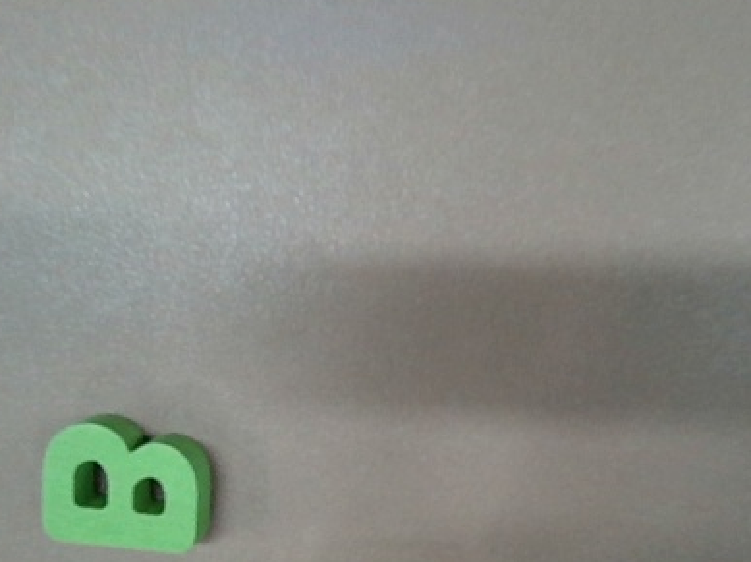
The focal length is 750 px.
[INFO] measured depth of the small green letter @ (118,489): 14.5 centimetres
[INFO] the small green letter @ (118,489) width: 3.3 centimetres
